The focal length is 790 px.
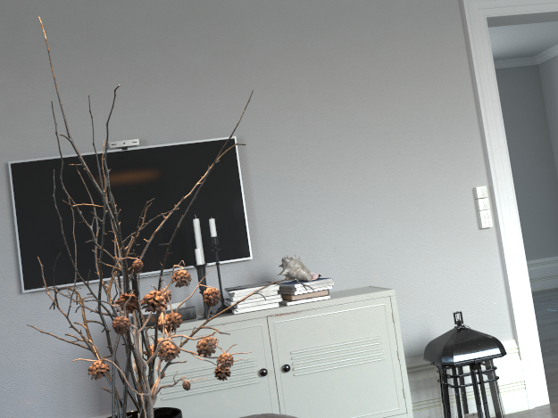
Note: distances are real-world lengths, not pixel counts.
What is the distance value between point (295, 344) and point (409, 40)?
1.74 metres

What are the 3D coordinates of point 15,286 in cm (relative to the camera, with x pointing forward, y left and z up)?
(372, 121, -35)

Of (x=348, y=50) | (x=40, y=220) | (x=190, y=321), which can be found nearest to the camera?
(x=190, y=321)

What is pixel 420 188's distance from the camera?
408 centimetres

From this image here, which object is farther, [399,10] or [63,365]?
[399,10]

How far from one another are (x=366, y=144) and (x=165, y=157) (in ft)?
3.34

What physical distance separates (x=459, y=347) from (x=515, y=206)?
1.00 m

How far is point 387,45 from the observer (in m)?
4.09

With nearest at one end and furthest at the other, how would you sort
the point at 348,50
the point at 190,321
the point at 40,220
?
the point at 190,321 < the point at 40,220 < the point at 348,50

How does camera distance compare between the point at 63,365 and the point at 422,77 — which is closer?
the point at 63,365

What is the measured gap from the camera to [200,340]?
1.36m

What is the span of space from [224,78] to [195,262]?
92cm

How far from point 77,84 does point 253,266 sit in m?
1.22

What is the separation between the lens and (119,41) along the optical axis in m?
3.86

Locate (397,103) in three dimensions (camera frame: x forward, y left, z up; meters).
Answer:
(4.08, -0.62, 0.55)

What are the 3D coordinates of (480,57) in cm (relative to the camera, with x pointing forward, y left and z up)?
(415, -108, 81)

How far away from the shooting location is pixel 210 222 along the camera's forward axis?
3.55 metres

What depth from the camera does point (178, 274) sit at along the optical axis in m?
1.27

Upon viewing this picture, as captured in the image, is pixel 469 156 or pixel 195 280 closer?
pixel 195 280

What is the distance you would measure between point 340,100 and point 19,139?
1574 mm

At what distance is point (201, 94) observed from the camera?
3913 millimetres

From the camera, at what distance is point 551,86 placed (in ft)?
29.8

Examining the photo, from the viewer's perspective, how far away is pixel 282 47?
3994mm
